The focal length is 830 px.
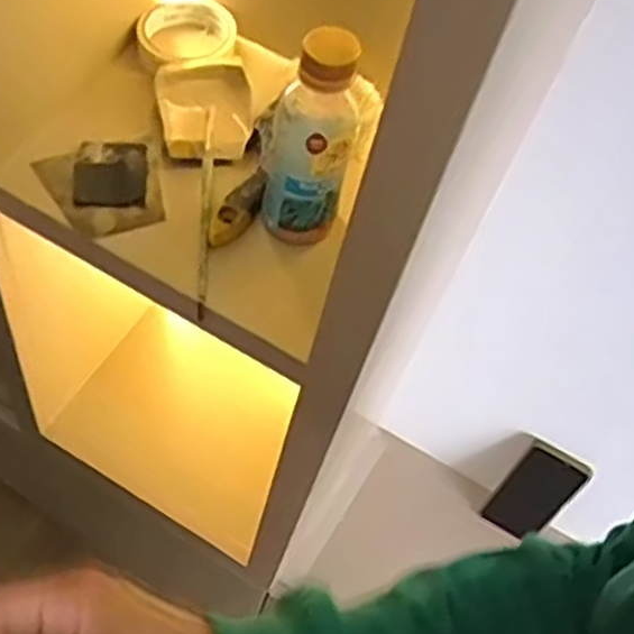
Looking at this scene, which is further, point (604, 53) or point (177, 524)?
point (177, 524)

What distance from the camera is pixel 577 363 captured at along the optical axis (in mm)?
931

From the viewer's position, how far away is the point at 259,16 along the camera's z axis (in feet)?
2.63

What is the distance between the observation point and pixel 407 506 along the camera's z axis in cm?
117.0

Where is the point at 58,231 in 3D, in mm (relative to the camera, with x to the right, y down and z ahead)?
(-221, -73, 702)

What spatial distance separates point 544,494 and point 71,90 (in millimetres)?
741

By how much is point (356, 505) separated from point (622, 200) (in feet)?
1.93

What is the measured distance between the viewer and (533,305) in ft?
2.96

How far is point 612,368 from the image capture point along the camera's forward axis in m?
0.92

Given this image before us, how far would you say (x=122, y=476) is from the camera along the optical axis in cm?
104.0

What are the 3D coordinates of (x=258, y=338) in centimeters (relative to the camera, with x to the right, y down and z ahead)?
(-4.7, 1.8, 66.0)

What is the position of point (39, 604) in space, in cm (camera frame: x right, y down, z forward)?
(-13.5, 14.0, 37.9)

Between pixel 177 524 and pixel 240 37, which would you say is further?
pixel 177 524

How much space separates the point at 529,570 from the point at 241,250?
345 millimetres

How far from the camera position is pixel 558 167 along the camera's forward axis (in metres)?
0.74

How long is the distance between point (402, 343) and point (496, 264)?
18.8 cm

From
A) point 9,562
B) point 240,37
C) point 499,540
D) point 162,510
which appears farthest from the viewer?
point 9,562

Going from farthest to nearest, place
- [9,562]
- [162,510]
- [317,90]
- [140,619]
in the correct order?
[9,562] → [162,510] → [317,90] → [140,619]

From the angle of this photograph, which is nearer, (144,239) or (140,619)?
(140,619)

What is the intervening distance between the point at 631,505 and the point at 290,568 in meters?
0.44

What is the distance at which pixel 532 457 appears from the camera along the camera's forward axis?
3.469 ft

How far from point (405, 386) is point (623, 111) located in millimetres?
501

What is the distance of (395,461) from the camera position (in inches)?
46.31
